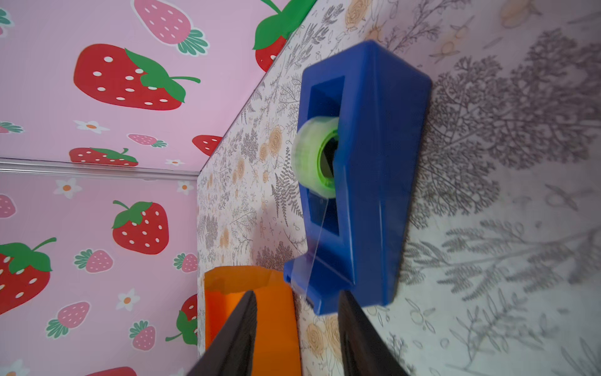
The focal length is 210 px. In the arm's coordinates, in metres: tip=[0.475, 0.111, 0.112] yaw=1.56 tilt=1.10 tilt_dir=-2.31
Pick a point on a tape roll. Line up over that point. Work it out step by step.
Tape roll: at (315, 141)
Where the gripper would land: (399, 275)
Error right in the image ≈ -0.001 m
Error up in the image ≈ 0.075 m
Image right, in the arm's axes = (cos(yaw), sin(yaw)) = (cos(1.56), sin(1.56)) = (0.011, 1.000)
Image up, in the arm's axes = (-sin(yaw), cos(yaw)) = (-1.000, 0.011)
Move = error right · image right + error up · image up = -0.001 · (0.011, 1.000) + 0.075 · (-1.000, 0.011) = (-0.075, 0.000) m
Goal = tip + move = (0.475, 0.111) + (-0.075, 0.000) = (0.400, 0.111) m
Length of the move = √((-0.075)² + 0.000²) = 0.075 m
Lined up before moving (within 0.02 m)? 0.075 ≥ 0.02, so no
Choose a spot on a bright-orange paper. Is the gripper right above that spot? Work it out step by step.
Bright-orange paper: at (282, 354)
Where the gripper would land: (399, 275)
Error right in the image ≈ -0.136 m
Error up in the image ≈ -0.099 m
Image right, in the arm's axes = (cos(yaw), sin(yaw)) = (cos(1.56), sin(1.56)) = (0.011, 1.000)
Image up, in the arm's axes = (-sin(yaw), cos(yaw)) = (-1.000, 0.011)
Move = error right · image right + error up · image up = -0.136 · (0.011, 1.000) + (-0.099) · (-1.000, 0.011) = (0.098, -0.137) m
Goal = tip + move = (0.475, 0.111) + (0.098, -0.137) = (0.573, -0.026) m
Length of the move = √(0.098² + (-0.137)²) = 0.168 m
Lined up (within 0.02 m)? 0.168 ≥ 0.02, so no
